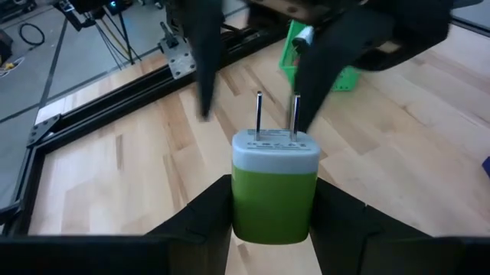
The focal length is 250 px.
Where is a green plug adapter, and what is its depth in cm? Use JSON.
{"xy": [275, 192], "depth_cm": 7.9}
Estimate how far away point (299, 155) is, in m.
0.075
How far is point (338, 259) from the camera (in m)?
0.072
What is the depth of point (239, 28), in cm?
52.5
